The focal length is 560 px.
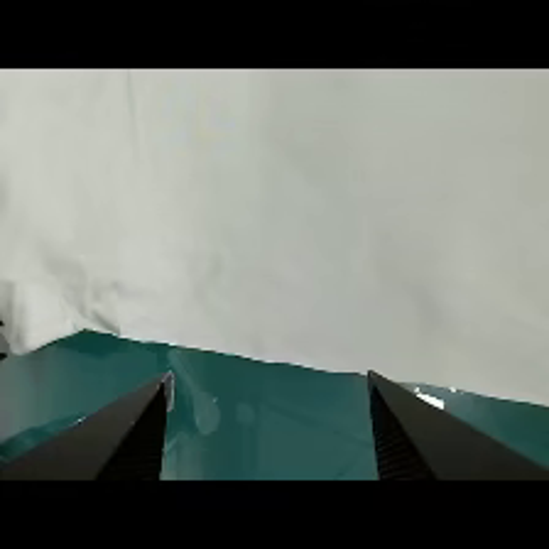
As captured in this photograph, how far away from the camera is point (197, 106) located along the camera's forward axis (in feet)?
1.201

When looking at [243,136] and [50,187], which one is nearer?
[243,136]

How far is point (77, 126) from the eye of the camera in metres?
0.468

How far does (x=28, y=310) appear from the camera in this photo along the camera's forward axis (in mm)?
565

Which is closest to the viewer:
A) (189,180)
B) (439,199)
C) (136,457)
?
(136,457)

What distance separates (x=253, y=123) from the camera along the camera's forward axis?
0.339 meters

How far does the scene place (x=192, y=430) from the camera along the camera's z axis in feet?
1.453

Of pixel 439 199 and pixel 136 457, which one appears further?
pixel 439 199

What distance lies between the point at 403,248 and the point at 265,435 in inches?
6.71

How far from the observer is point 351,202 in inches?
12.04

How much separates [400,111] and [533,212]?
8.0 centimetres

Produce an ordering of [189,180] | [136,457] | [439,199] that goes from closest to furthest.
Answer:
[136,457] < [439,199] < [189,180]

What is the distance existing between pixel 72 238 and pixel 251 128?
0.228 m

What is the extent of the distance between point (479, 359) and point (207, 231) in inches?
7.52

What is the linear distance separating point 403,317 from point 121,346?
27.1cm

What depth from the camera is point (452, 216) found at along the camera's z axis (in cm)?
27.2

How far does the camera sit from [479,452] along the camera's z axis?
11.8 cm

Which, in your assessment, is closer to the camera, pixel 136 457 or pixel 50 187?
pixel 136 457

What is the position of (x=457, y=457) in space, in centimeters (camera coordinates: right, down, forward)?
(4.6, 3.2, 11.8)

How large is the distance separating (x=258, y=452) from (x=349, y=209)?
0.617 ft

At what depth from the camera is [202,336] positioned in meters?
0.409

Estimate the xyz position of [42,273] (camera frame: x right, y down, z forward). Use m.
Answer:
(-0.186, -0.030, 0.535)

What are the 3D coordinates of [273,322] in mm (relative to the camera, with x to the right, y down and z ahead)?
(22, 11, 358)
